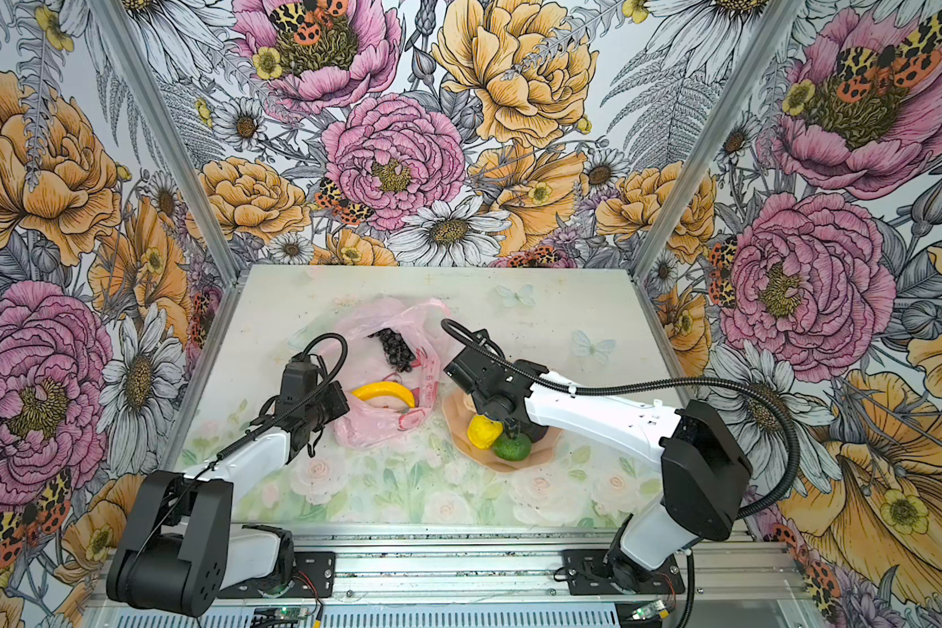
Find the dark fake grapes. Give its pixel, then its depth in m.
(400, 355), 1.020 m
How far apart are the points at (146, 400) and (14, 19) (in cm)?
66.0
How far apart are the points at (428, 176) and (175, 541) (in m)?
0.88
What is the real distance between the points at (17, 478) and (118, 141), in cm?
59.1
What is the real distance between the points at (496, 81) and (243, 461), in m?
0.84
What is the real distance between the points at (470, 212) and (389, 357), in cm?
43.5
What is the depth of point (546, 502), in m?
0.84
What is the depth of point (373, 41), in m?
0.83
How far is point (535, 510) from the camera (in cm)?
82.8
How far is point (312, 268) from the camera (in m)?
1.26
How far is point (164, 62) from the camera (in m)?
0.85
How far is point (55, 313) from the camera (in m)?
0.67
